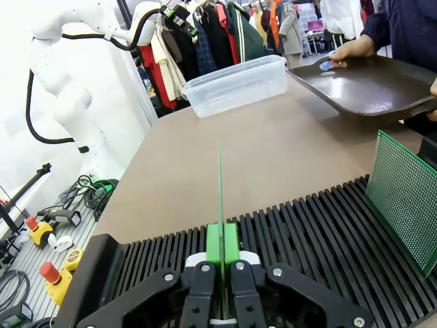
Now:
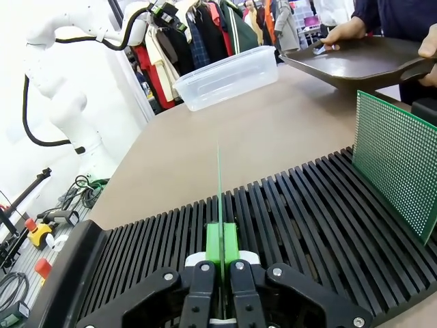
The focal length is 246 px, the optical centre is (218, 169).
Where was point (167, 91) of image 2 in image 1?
[170, 90]
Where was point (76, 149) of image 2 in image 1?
[79, 148]
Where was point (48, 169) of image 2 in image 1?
[48, 165]
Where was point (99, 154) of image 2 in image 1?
[103, 155]
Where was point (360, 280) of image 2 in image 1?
[370, 305]
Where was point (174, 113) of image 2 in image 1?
[180, 117]
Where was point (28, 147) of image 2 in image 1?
[27, 140]
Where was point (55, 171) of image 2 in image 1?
[55, 167]
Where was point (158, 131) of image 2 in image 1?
[164, 136]
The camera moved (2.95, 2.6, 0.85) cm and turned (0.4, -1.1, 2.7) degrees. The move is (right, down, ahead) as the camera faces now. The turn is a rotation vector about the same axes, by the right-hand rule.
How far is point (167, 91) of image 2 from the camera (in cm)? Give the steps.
Same point in image 1: (170, 90)
Lens distortion: small
With the camera's turn undone = (170, 90) rotated by (-0.4, 1.1, -2.7) degrees = (171, 94)
Shift in x = 171 − 167 = 4 px, too small to triangulate
Depth by eye ≈ 192.0 cm
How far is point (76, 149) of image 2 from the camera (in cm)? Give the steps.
Same point in image 1: (79, 148)
Lens distortion: too large to triangulate
Depth by eye ≈ 82.0 cm
